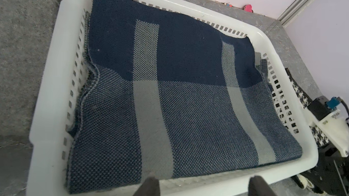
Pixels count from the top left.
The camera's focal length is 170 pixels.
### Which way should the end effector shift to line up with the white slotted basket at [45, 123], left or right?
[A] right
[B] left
B

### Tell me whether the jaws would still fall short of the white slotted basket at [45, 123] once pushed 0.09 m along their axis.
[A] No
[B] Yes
A

